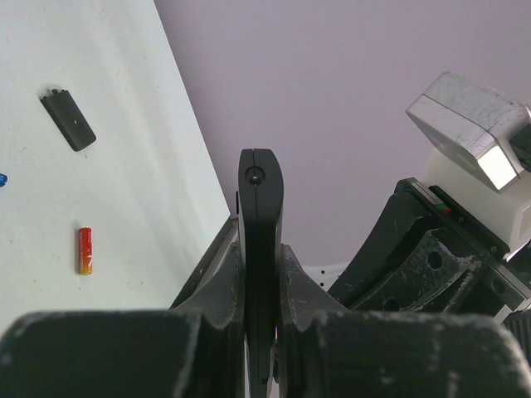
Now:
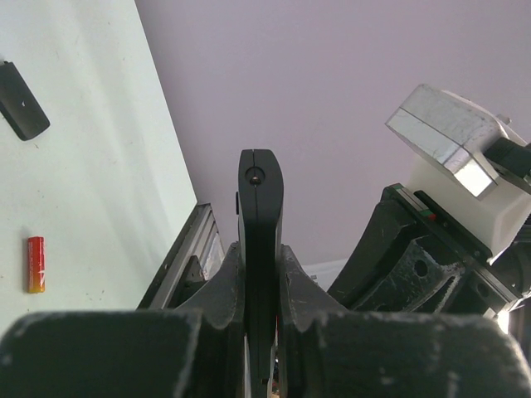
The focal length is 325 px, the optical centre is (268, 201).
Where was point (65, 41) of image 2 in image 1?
[108, 73]
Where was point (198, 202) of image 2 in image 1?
[231, 215]
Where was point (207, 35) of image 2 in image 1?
[231, 61]
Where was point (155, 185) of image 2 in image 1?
[189, 196]
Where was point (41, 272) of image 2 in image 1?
[89, 256]
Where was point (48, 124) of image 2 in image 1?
[95, 138]
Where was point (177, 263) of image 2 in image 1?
[211, 268]
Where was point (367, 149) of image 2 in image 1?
[393, 154]
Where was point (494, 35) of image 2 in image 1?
[513, 28]
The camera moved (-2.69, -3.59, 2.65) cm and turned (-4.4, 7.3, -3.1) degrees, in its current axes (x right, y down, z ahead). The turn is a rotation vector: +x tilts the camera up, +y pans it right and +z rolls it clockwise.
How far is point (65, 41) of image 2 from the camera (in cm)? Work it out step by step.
Match in image 1: (108, 73)
Lens distortion: small
Corrected for the turn = (108, 73) rotated by (4.4, -7.3, 3.1) degrees = (54, 21)
Shift in y = 21 - 41 = -20 px
Pixels from centre = 21 - 201 = -180 px
Depth = (focal length · move down - pixels from centre · move ahead) / shift = (325 · (-3.59) - (-180) · 2.65) / (-20) = (-1166.75 - (-477)) / (-20) = -689.75 / (-20) = 34.5 cm
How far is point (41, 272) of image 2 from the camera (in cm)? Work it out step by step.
Match in image 1: (89, 256)
Lens distortion: small
Corrected for the turn = (89, 256) rotated by (4.4, -7.3, 3.1) degrees = (30, 223)
Shift in y = 223 - 272 = -49 px
Pixels from centre = 223 - 201 = 22 px
Depth = (focal length · move down - pixels from centre · move ahead) / shift = (325 · (-3.59) - 22 · 2.65) / (-49) = (-1166.75 - 58.3) / (-49) = -1225.05 / (-49) = 25.0 cm
